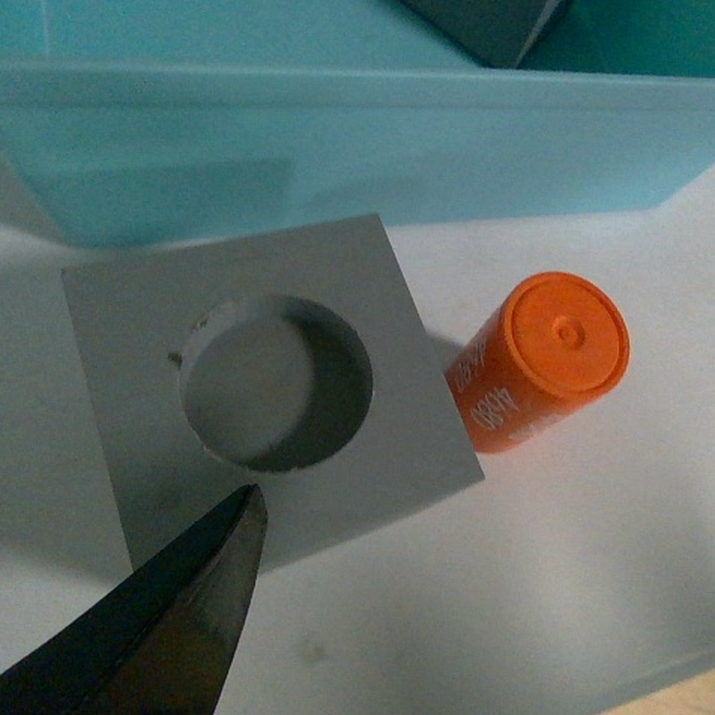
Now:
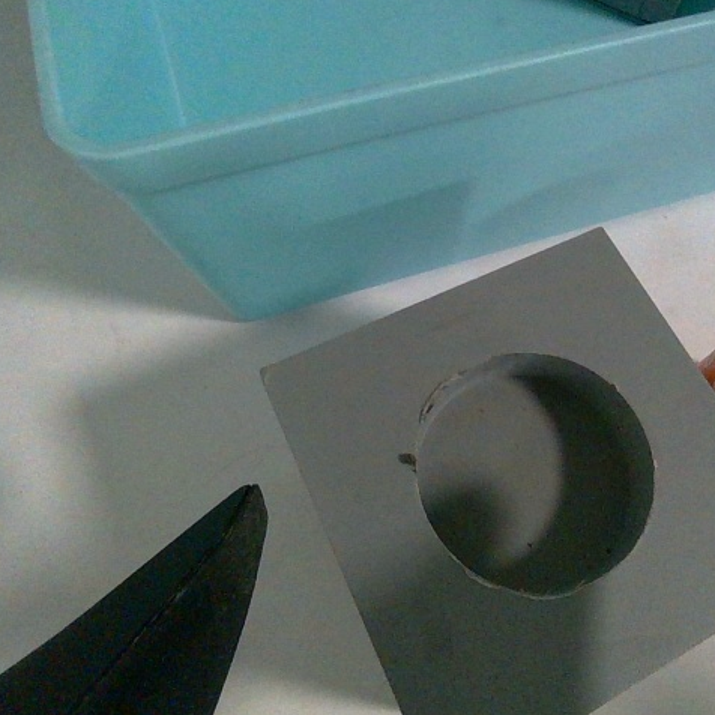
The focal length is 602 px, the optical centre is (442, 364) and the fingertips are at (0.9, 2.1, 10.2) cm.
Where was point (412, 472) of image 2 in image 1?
[177, 368]
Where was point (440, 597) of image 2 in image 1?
[178, 463]
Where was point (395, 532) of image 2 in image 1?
[152, 411]
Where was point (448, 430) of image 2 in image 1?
[221, 348]
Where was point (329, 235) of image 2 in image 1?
[156, 180]
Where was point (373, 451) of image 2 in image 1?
[147, 347]
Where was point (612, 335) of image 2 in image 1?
[364, 296]
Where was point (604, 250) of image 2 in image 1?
[374, 231]
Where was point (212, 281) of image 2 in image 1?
[42, 200]
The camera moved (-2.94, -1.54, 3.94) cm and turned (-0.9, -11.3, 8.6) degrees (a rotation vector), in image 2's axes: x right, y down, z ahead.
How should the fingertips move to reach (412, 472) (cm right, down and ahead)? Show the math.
Match in image 1: (177, 368)
Lens distortion: small
Without the rotation = (177, 368) rotated by (0.9, 11.3, -8.6) degrees = (311, 387)
Disparity in x = 311 − 412 = -101 px
Pixels from centre = 311 − 442 = -131 px
Depth = (focal length × move right − pixels from centre × move ahead) ÷ disparity = (602 × (-2.94) − (-131) × 3.94) ÷ (-101) = (-1769.88 − (-516.14)) ÷ (-101) = -1253.74 ÷ (-101) = 12.4 cm
Right of the camera = (x − centre x) × depth ÷ focal length = (412 − 442) × 12.4 ÷ 602 = -0.6 cm
Down from the camera = (y − centre y) × depth ÷ focal length = (472 − 364) × 12.4 ÷ 602 = 2.2 cm
From the fingertips = (right, down, depth) − fingertips = (-0.6, 2.2, 12.4) − (0.9, 2.1, 10.2) = (-1.5, 0.1, 2.2) cm
Would closing now pinch that exact spot? no
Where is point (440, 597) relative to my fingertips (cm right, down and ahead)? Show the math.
Match in image 1: (178, 463)
Lens distortion: small
Without the rotation = (178, 463) rotated by (0.9, 11.3, -8.6) degrees = (326, 475)
Disparity in y = 475 − 597 = -122 px
Pixels from centre = 475 − 364 = 111 px
Depth = (focal length × move down − pixels from centre × move ahead) ÷ disparity = (602 × (-1.54) − 111 × 3.94) ÷ (-122) = (-927.08 − 437.34) ÷ (-122) = -1364.42 ÷ (-122) = 11.2 cm
Right of the camera = (x − centre x) × depth ÷ focal length = (440 − 442) × 11.2 ÷ 602 = 0.0 cm
Down from the camera = (y − centre y) × depth ÷ focal length = (597 − 364) × 11.2 ÷ 602 = 4.3 cm
From the fingertips = (right, down, depth) − fingertips = (0.0, 4.3, 11.2) − (0.9, 2.1, 10.2) = (-0.9, 2.2, 1.0) cm
Would closing now pinch that exact spot? no
